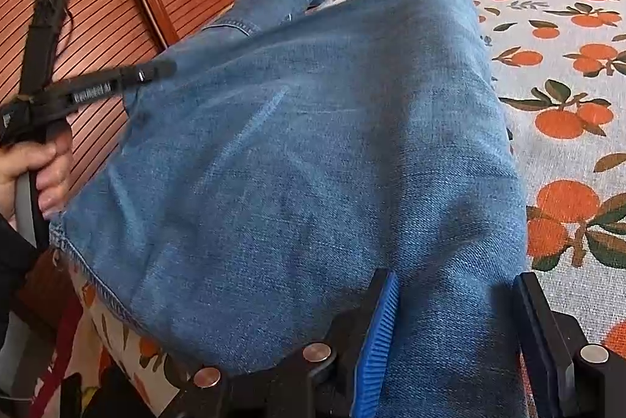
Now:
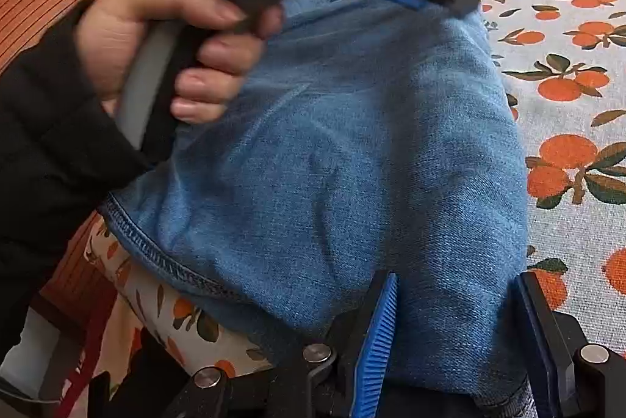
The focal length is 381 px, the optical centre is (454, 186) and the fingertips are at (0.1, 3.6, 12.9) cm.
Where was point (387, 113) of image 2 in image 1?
[370, 146]
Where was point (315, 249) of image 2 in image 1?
[283, 308]
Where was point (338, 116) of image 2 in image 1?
[315, 146]
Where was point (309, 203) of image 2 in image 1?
[280, 255]
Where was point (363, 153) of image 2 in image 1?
[341, 197]
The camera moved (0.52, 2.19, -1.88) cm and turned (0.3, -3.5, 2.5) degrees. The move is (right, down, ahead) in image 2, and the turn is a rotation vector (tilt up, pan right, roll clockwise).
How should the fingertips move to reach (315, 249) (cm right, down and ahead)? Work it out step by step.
In image 1: (283, 308)
Lens distortion: too large to triangulate
Depth ≈ 14.0 cm
Right of the camera ≈ -5.4 cm
Down from the camera ≈ 2.4 cm
Offset = (right, down, depth) − fingertips = (-5.4, 2.4, 14.0) − (0.1, 3.6, 12.9) = (-5.5, -1.2, 1.1) cm
Is that point where the fingertips would close? no
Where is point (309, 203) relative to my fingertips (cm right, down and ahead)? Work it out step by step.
In image 1: (280, 255)
Lens distortion: too large to triangulate
Depth ≈ 15.5 cm
Right of the camera ≈ -6.2 cm
Down from the camera ≈ 0.7 cm
Offset = (right, down, depth) − fingertips = (-6.2, 0.7, 15.5) − (0.1, 3.6, 12.9) = (-6.3, -2.9, 2.6) cm
Is that point where the fingertips would close? no
